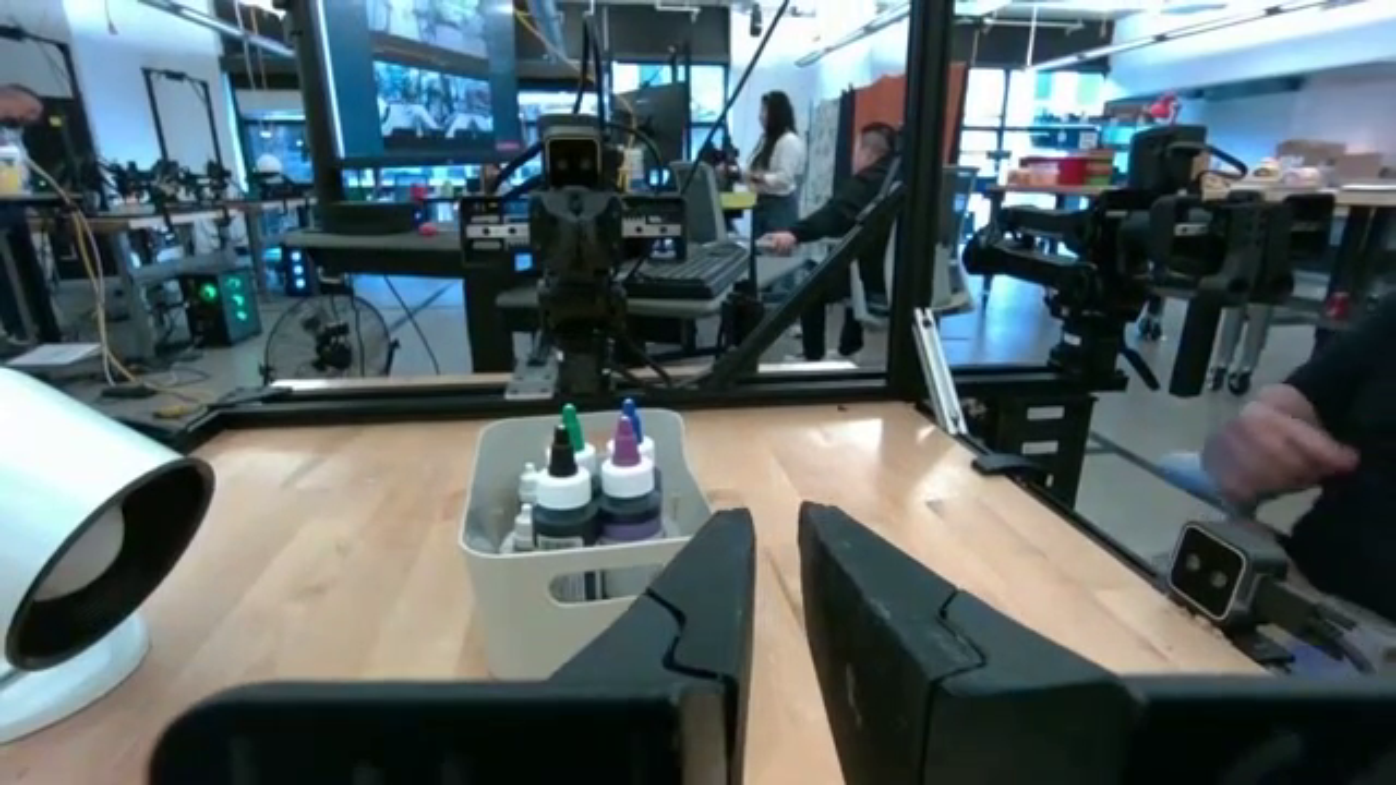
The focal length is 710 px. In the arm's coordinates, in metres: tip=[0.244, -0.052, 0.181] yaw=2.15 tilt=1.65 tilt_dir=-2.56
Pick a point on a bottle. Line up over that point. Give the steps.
Bottle: at (633, 511)
Where the gripper would land: below the picture
Gap right in the picture: about -0.048 m
Gap up in the picture: about 0.246 m
Picture right, in the arm's axes = (cos(yaw), sin(yaw)) = (cos(2.15), sin(2.15)) = (-0.547, 0.837)
Picture up, in the arm's axes = (-sin(yaw), cos(yaw)) = (-0.837, -0.547)
Move = gap right * picture right + gap up * picture up = -0.048 * (-0.547, 0.837) + 0.246 * (-0.837, -0.547) = (-0.180, -0.175) m
Goal = tip + move = (0.244, -0.052) + (-0.180, -0.175) = (0.064, -0.227) m
Length of the move = sqrt((-0.180)^2 + (-0.175)^2) = 0.251 m
Lined up before the move (within 0.02 m)? 0.251 >= 0.02, so no
